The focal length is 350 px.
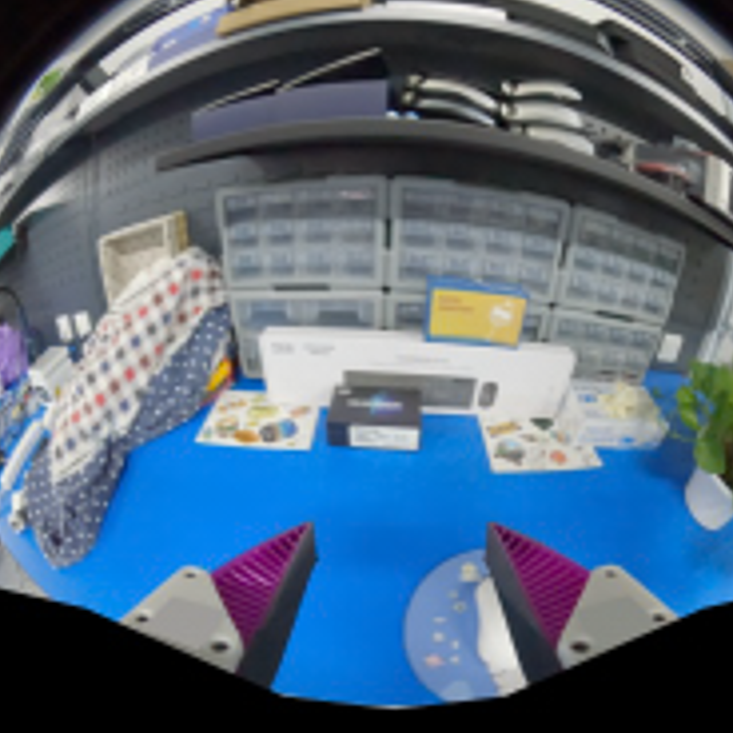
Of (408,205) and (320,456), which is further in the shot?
(320,456)

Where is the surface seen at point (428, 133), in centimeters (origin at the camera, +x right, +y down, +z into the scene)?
(5.9, -25.1, 30.6)

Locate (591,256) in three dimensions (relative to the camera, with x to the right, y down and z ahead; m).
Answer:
(0.370, -0.193, 0.475)

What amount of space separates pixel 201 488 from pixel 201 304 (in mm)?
360

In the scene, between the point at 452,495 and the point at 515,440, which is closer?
the point at 452,495

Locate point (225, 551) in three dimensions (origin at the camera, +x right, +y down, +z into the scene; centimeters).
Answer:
(-18.8, 23.2, 37.5)

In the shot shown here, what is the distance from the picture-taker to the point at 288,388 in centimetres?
60.5

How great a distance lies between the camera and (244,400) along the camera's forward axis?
0.639 metres

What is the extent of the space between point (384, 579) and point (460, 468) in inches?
8.39

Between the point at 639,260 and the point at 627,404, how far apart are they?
26.2 cm

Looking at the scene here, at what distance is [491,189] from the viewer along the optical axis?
1.457ft

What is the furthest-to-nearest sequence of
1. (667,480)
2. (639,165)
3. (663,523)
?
1. (667,480)
2. (663,523)
3. (639,165)

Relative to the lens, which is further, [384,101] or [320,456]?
[320,456]

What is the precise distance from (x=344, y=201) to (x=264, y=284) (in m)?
0.201

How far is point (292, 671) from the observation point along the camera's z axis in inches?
9.75

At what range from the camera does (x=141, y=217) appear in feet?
2.215

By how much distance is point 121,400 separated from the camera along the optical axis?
1.588 feet

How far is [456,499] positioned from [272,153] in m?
0.703

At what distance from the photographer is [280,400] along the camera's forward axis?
620 mm

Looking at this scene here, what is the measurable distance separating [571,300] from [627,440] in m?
0.276

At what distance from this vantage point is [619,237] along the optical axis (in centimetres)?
44.1

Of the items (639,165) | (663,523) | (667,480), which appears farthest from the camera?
(667,480)

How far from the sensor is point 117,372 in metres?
0.474
